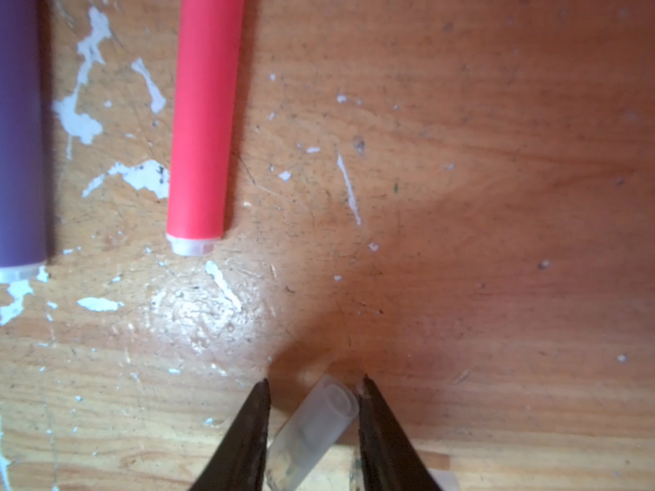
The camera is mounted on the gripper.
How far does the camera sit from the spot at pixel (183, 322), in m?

That's 0.095m.

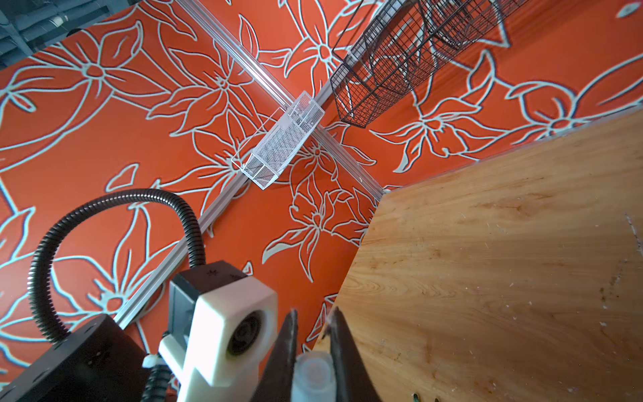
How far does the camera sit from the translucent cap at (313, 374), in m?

That's 0.063m.

